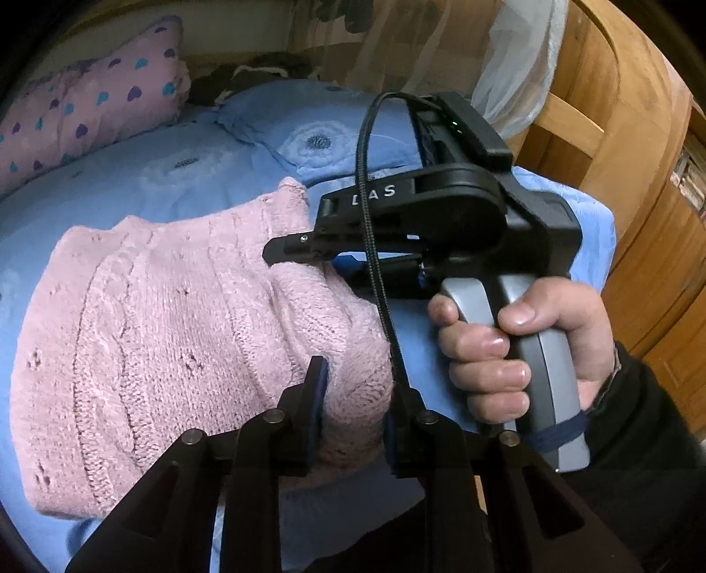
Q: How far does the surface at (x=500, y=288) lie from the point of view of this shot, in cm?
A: 11.5
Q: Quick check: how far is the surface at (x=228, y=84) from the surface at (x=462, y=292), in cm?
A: 115.2
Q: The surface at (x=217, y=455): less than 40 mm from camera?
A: no
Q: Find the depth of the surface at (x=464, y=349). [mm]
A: 119
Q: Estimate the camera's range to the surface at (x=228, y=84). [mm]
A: 736
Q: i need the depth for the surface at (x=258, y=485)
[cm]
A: 5.0
